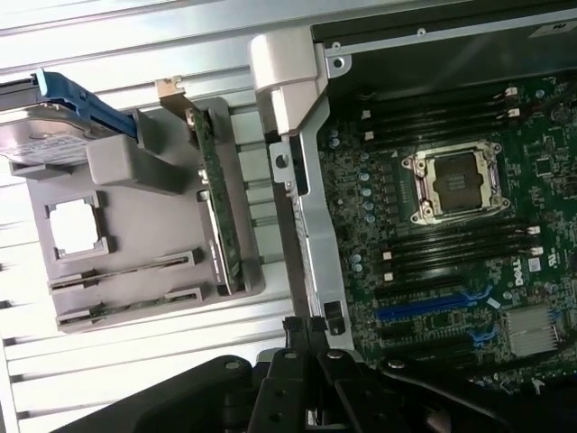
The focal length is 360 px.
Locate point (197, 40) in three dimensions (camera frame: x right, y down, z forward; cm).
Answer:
(-9.4, -18.9, 36.9)

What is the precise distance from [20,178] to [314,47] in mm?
342

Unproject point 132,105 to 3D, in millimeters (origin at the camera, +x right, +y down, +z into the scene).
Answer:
(-162, -120, 369)

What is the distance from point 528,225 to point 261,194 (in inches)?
10.56

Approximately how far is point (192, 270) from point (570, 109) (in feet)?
1.355

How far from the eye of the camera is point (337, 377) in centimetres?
9.5

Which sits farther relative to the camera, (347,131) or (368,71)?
(347,131)

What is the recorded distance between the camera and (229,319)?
0.371 m

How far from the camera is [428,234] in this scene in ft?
1.164

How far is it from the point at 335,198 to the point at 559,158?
0.232 metres

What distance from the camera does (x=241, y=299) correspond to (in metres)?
0.371

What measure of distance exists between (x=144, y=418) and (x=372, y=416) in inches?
1.94

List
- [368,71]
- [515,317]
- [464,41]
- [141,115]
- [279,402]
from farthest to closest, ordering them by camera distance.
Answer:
[515,317], [141,115], [368,71], [464,41], [279,402]

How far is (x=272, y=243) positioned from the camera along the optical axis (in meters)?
0.372

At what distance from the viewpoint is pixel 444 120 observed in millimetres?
352

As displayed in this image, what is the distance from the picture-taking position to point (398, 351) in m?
0.359

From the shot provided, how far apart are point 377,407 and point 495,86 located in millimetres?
374

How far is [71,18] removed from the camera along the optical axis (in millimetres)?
368

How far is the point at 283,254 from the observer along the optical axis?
369mm

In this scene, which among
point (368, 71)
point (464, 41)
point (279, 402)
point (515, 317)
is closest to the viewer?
point (279, 402)

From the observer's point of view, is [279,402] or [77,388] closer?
[279,402]

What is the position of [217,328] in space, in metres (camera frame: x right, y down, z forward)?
(-0.073, 0.113, 0.372)

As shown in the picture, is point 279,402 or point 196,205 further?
point 196,205
